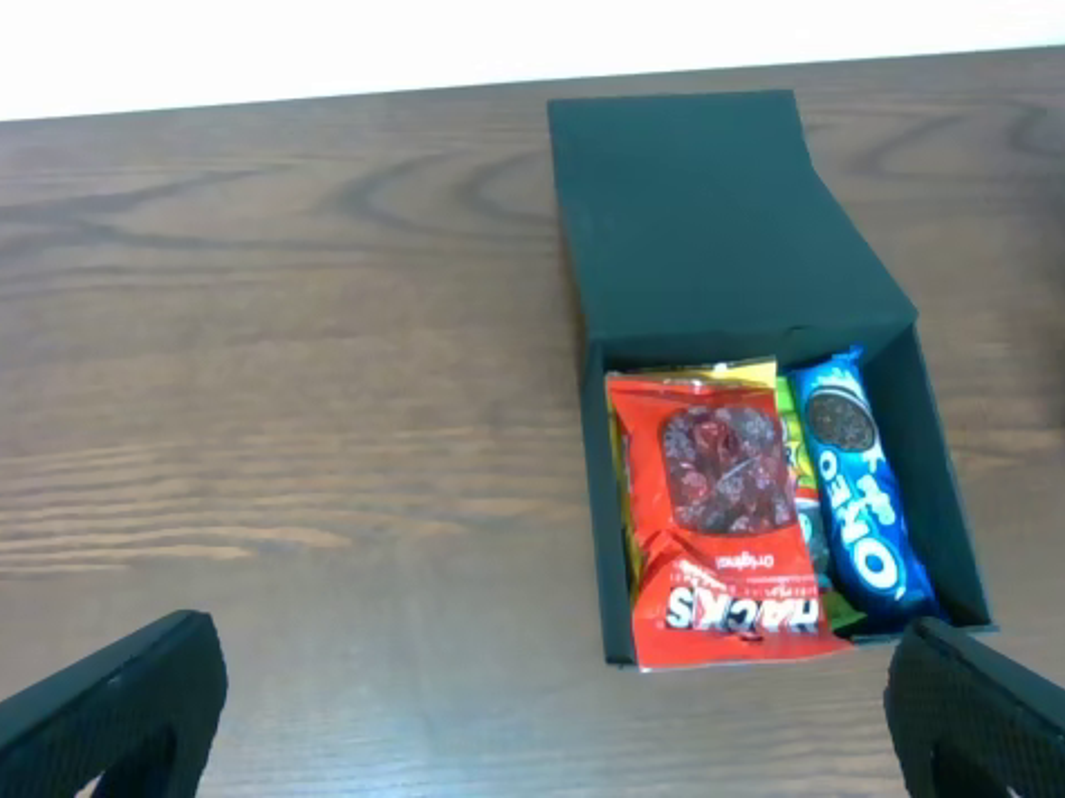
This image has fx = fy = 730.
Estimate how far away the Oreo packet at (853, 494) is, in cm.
43.2
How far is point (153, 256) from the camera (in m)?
0.52
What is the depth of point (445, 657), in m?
0.44
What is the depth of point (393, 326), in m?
0.51
